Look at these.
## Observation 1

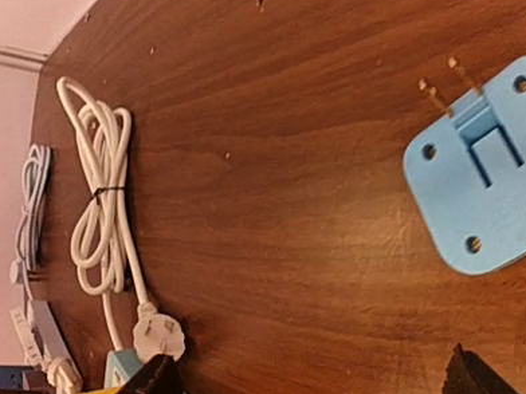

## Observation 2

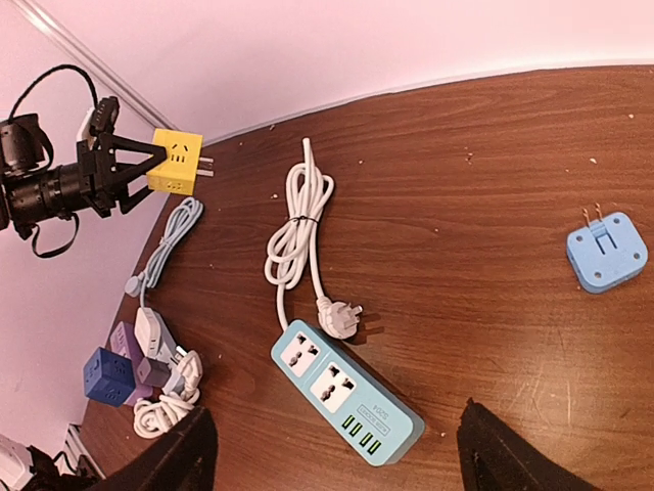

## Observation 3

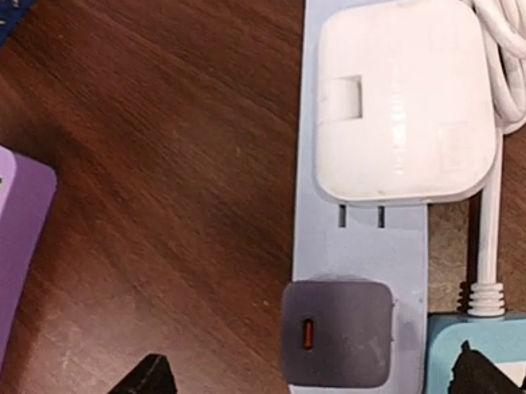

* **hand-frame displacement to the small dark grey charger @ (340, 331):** Right 0.7cm, up 0.0cm and forward 1.6cm.
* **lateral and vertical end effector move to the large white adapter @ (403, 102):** Right 2.7cm and up 4.3cm.
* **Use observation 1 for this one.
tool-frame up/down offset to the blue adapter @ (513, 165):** Up 2.6cm.
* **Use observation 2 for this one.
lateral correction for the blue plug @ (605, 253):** Right.
